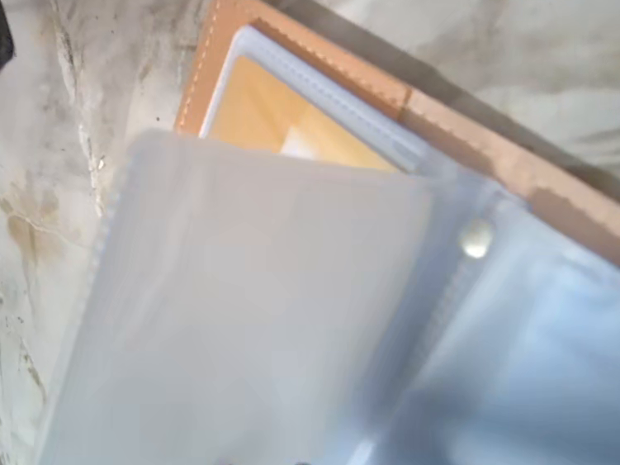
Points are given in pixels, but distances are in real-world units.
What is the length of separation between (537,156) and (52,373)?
19.4cm

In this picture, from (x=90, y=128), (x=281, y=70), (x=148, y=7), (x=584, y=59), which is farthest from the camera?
(x=90, y=128)

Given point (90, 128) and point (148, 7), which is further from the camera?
point (90, 128)

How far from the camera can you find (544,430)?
0.090 meters

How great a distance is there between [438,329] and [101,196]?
0.129 metres

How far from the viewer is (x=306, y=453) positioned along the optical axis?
105 mm

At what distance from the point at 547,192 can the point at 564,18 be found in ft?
0.086

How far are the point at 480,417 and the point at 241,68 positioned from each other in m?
0.080

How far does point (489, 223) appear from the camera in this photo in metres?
0.094

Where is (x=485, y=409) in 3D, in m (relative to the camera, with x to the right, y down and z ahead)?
(0.028, 0.026, 0.096)

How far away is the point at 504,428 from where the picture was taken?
0.094 meters

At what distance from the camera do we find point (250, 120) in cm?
12.2

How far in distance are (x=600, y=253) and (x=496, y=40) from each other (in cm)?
3.7

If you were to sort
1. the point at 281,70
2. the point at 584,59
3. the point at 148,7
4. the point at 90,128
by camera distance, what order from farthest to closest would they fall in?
the point at 90,128, the point at 148,7, the point at 281,70, the point at 584,59

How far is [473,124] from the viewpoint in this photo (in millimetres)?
97

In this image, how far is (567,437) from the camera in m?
0.089

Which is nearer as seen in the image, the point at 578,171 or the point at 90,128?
the point at 578,171

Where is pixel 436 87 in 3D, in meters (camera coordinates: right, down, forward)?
(0.023, -0.026, 0.105)

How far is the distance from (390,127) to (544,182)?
0.027 metres

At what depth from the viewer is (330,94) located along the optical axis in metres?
0.109

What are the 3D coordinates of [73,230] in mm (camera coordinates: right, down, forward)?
(-87, -1, 196)

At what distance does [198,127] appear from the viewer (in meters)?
0.137

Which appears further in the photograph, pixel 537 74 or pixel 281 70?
pixel 281 70
